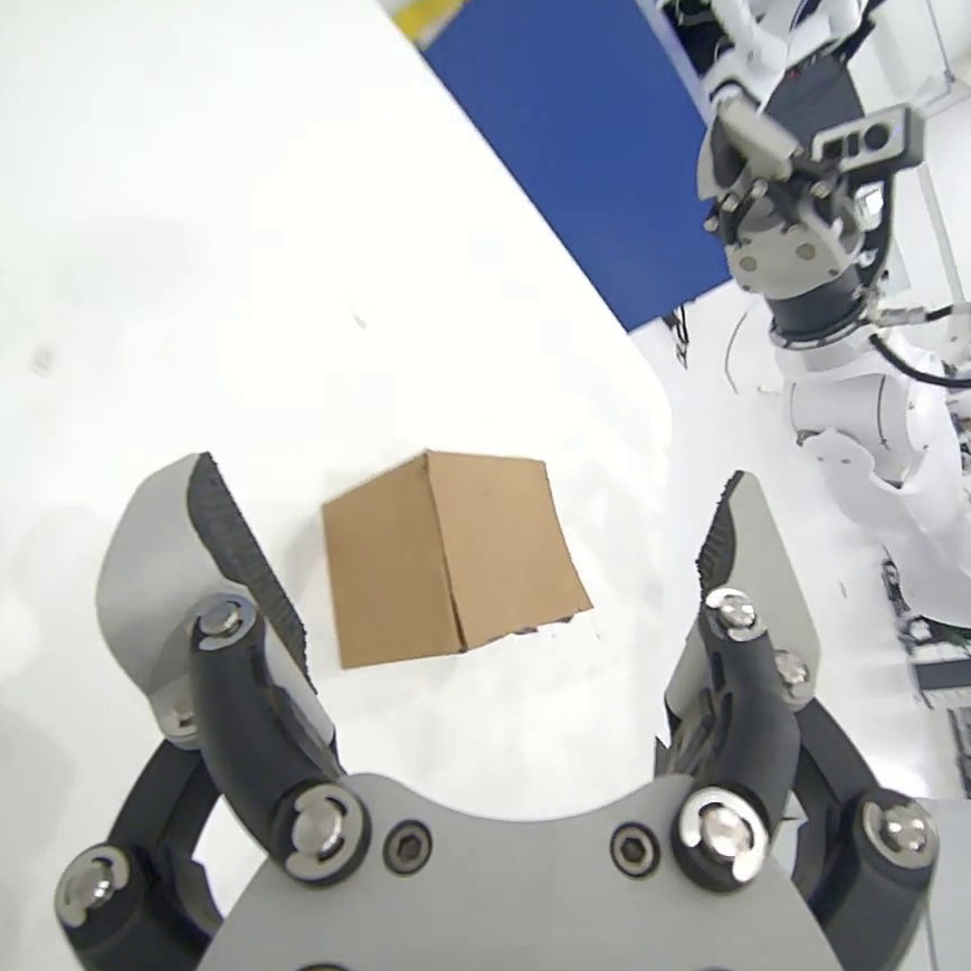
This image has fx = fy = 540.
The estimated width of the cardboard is 7.7 cm.
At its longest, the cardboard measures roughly 10.8 cm.
